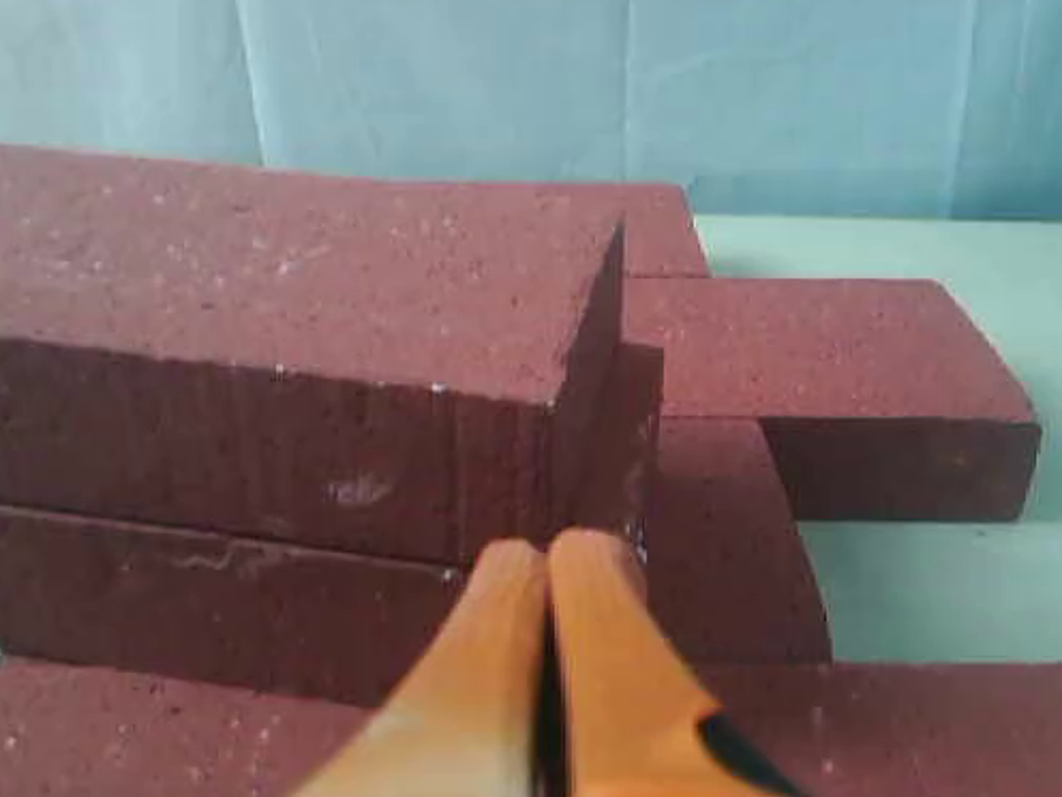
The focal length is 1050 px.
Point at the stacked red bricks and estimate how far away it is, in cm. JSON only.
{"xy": [133, 585], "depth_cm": 27.4}
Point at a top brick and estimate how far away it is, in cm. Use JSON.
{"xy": [240, 264], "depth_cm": 27.7}
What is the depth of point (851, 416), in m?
0.410
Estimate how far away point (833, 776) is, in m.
0.271
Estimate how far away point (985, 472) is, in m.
0.423
